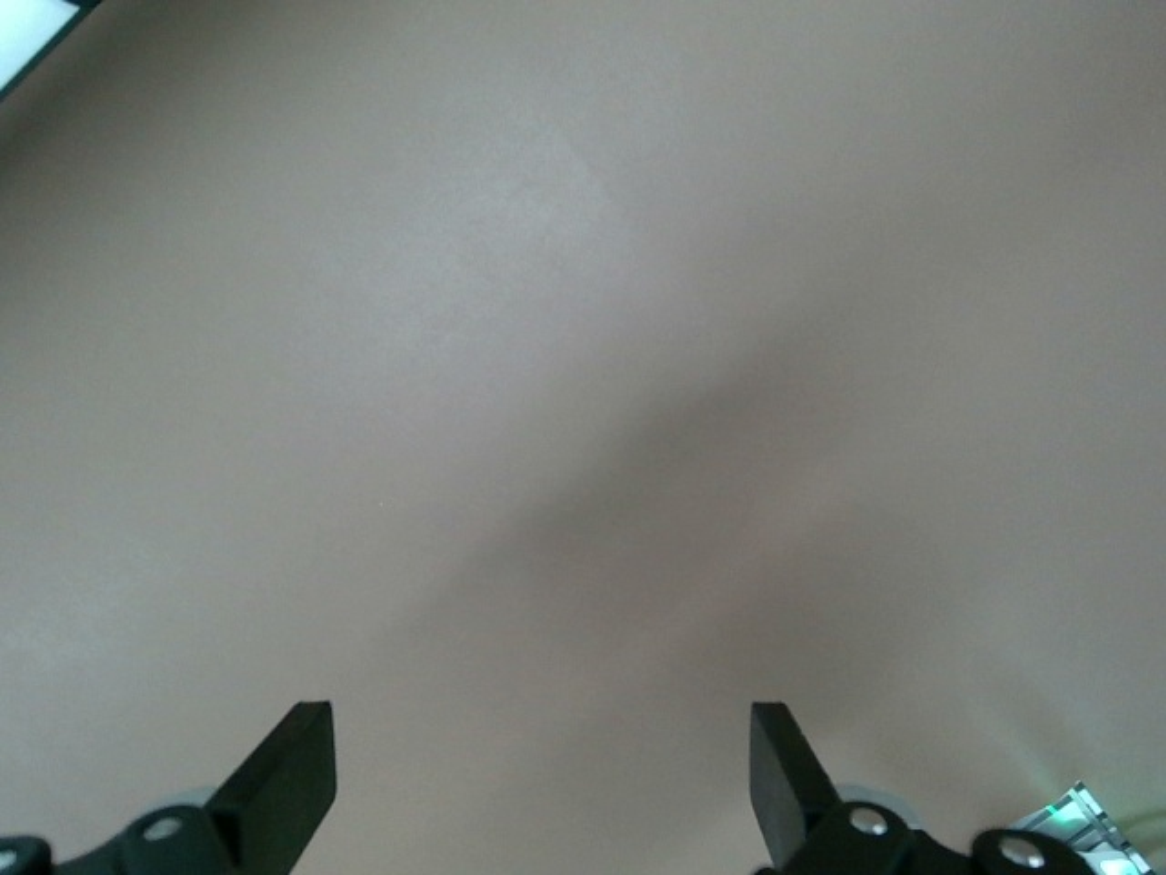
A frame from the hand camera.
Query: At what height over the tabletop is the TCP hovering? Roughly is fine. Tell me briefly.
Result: To bring its tips level with the tabletop, the hand must descend 0.36 meters.
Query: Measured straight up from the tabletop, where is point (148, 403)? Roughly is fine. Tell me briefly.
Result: Relative to the tabletop, the height of point (148, 403) is 0.00 meters.
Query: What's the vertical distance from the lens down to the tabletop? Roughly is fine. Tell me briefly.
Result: The camera is 0.51 meters above the tabletop.
